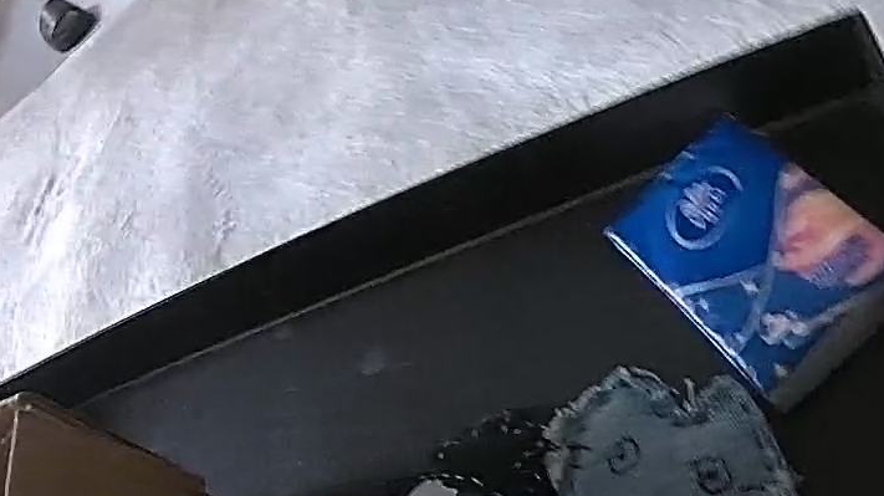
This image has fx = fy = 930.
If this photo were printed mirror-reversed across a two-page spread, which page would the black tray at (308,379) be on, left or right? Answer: right
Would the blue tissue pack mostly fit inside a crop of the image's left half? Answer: no
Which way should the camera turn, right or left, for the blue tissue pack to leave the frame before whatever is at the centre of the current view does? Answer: left
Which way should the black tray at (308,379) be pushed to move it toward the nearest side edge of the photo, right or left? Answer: left
